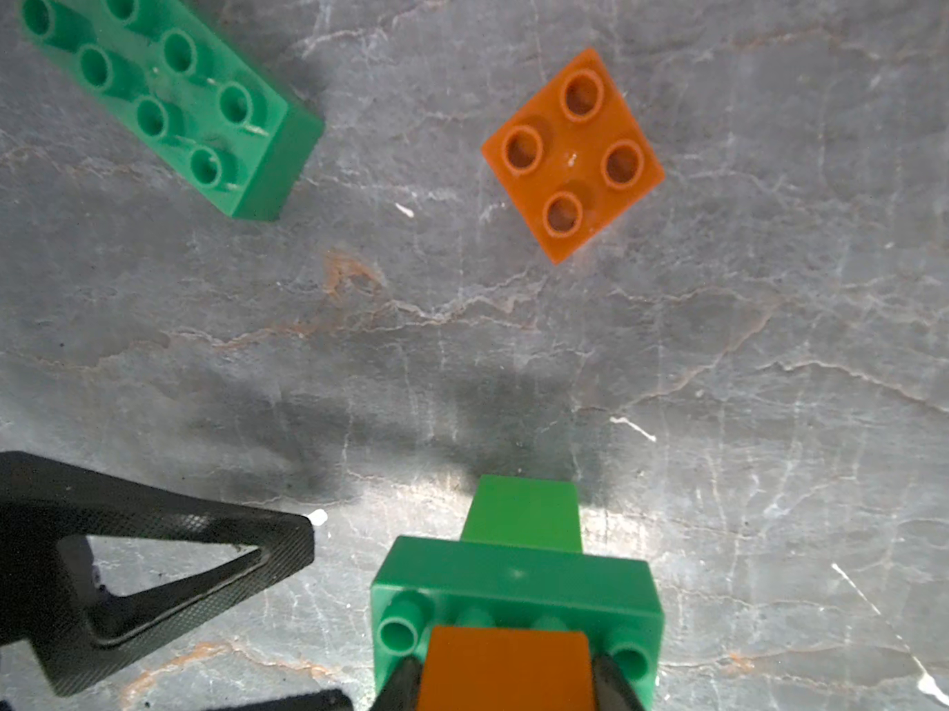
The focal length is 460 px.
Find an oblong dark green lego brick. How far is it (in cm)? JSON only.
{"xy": [443, 583], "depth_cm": 10.2}
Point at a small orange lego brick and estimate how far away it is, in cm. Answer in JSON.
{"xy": [571, 158], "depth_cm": 10.8}
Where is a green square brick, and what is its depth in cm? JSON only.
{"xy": [190, 95], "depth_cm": 11.5}
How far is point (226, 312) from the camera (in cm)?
15.0
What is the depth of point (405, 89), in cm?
12.5
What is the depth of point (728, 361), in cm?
13.5
